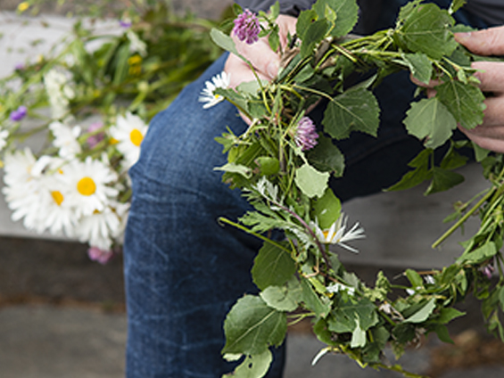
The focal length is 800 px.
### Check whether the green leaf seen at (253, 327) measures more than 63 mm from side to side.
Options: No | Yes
No

